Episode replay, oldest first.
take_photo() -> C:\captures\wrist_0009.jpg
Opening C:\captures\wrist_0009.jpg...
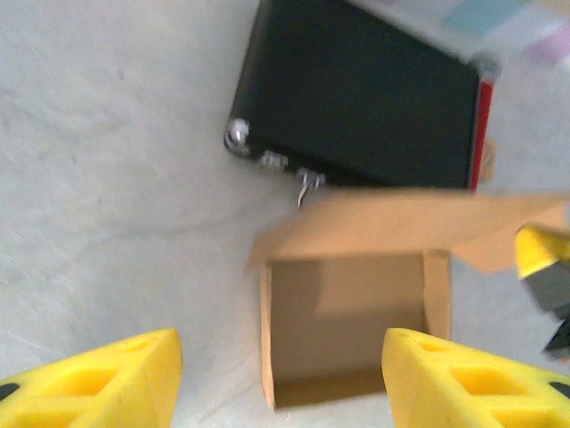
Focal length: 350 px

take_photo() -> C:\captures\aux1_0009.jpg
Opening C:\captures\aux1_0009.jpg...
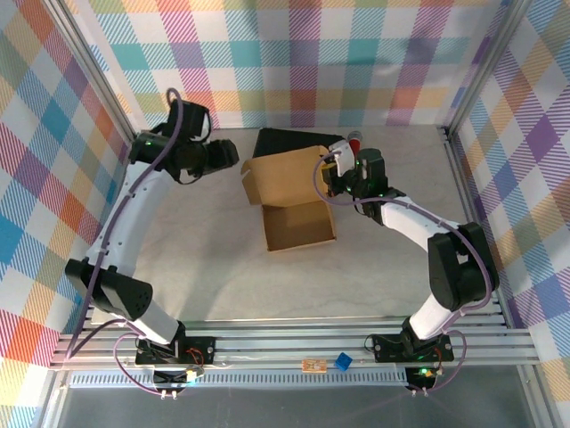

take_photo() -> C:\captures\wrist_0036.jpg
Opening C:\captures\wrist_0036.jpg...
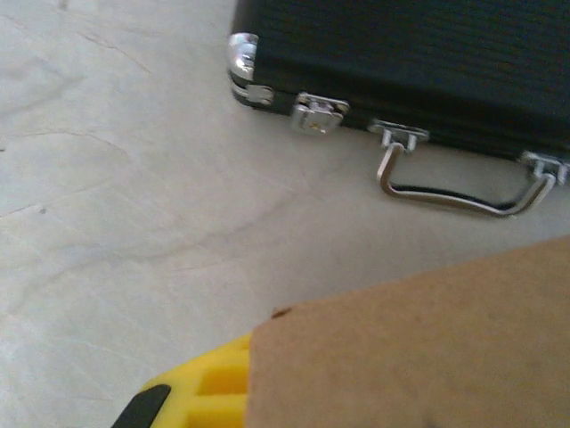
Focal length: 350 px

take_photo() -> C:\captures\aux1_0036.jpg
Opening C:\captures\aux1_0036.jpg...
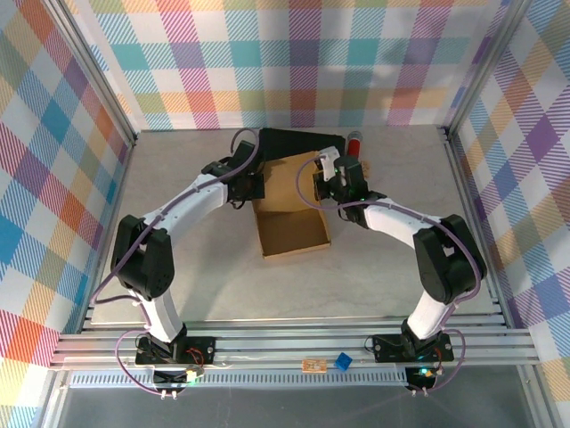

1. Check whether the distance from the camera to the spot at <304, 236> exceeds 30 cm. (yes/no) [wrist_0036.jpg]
No
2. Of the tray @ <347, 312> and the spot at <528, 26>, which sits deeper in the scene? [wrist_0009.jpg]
Checking the tray @ <347, 312> against the spot at <528, 26>, the farther from the camera turns out to be the spot at <528, 26>.
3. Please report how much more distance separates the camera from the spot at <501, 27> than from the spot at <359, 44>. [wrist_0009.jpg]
Along the optical axis, the spot at <501, 27> is offset behind the spot at <359, 44> by 14.8 cm.
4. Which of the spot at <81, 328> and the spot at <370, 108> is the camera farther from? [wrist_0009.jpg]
Of the spot at <81, 328> and the spot at <370, 108>, the one sitting further away is the spot at <370, 108>.
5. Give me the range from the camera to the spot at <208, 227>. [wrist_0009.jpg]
The spot at <208, 227> sits 37.2 cm from the camera.
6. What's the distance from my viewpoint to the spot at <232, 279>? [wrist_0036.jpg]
From the lens, the spot at <232, 279> is about 21.6 cm away.
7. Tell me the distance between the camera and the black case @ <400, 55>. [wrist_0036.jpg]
The black case @ <400, 55> lies at roughly 16.8 cm from the camera.
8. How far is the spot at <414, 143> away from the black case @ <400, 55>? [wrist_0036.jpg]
The straight-line distance between the spot at <414, 143> and the black case @ <400, 55> is 5.2 cm.
